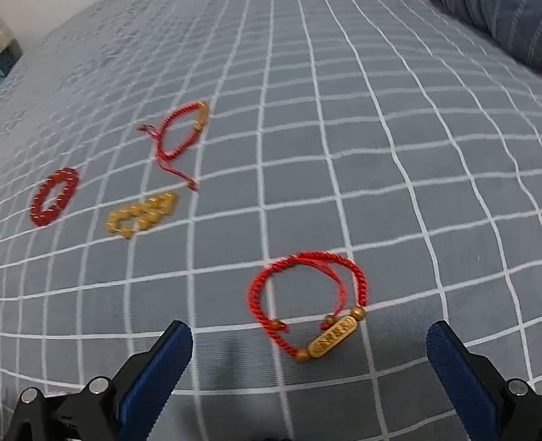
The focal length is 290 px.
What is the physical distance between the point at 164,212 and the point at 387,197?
156 millimetres

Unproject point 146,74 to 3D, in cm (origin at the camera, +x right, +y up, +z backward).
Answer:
(-18.6, 21.0, -35.8)

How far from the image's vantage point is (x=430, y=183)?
0.573 ft

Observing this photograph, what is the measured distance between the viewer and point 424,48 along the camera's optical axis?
0.28 meters

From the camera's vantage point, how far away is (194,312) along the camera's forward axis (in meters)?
0.17

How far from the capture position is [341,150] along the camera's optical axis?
20.4 centimetres

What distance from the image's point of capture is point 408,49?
279 millimetres

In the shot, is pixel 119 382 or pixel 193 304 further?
pixel 193 304

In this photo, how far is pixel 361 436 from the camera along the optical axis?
114 mm

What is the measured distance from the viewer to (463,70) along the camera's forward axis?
9.40 inches

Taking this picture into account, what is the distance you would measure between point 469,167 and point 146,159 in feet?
0.87

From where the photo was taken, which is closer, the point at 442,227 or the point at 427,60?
the point at 442,227

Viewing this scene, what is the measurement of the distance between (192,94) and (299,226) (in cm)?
20.8

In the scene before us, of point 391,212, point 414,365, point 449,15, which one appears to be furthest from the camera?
point 449,15

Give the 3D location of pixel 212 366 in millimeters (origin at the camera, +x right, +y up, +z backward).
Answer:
(-35, -80, -147)

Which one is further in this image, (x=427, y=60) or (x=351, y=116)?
(x=427, y=60)

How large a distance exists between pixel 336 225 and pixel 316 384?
0.09 metres

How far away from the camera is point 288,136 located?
0.22m

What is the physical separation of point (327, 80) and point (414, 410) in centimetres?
27.6

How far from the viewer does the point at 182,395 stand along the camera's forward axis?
0.14m

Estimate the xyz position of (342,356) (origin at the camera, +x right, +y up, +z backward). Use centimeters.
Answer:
(3.6, -7.1, -13.8)

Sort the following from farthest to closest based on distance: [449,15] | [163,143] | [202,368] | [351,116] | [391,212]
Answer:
[449,15], [163,143], [351,116], [391,212], [202,368]

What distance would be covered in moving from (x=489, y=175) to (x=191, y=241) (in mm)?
216
